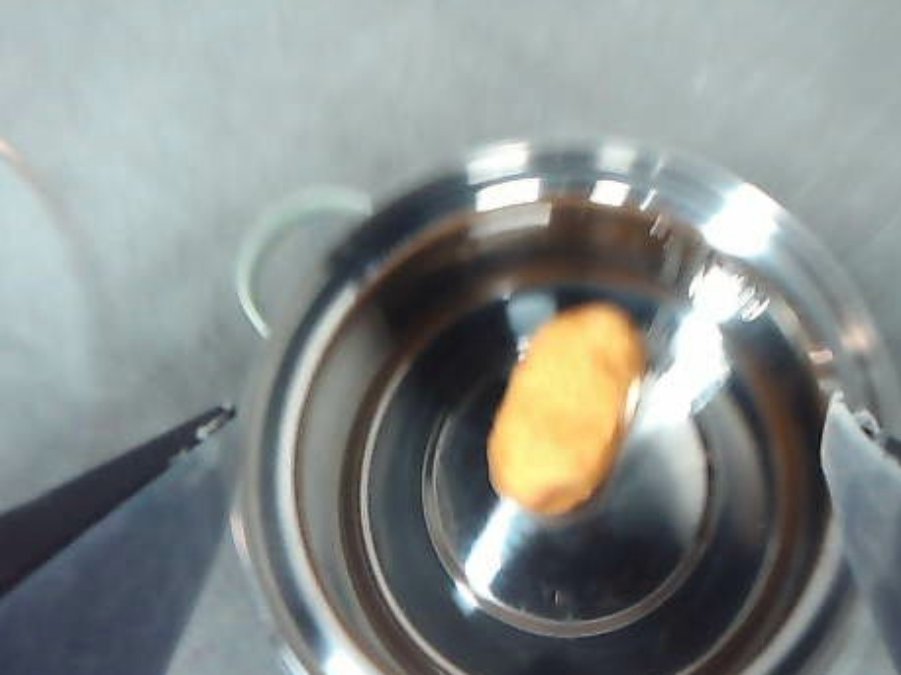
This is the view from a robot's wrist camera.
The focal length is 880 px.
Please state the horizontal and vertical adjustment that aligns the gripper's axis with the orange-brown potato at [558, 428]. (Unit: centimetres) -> right 0.4 centimetres, then down 11.7 centimetres
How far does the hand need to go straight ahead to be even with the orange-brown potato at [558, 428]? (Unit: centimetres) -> 18.6 centimetres
